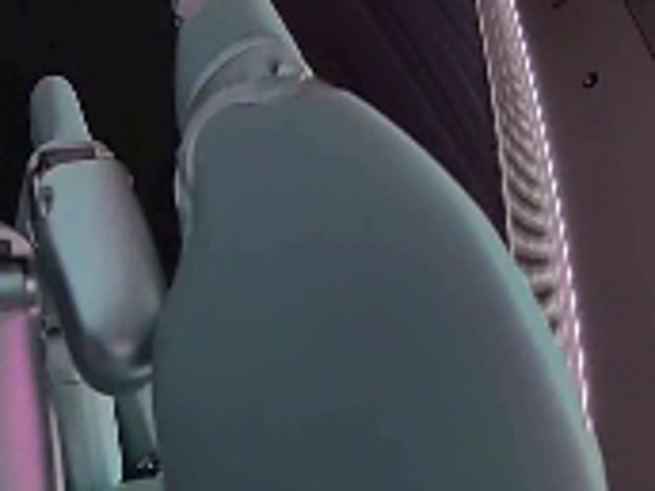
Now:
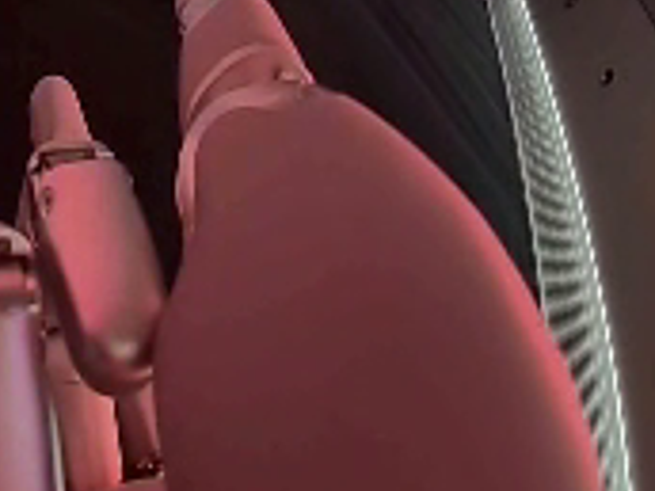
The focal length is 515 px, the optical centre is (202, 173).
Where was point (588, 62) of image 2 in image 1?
[573, 65]
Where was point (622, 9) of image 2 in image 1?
[611, 17]
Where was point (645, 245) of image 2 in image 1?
[620, 252]
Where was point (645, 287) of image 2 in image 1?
[618, 293]
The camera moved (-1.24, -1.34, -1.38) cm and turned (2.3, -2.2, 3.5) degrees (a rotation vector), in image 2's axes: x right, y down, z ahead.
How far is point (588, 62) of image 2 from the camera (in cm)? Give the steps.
In image 1: (573, 65)
Lens distortion: too large to triangulate
Depth ≈ 183.4 cm
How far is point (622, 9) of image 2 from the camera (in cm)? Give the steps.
In image 1: (611, 17)
Lens distortion: too large to triangulate
Depth ≈ 179.0 cm
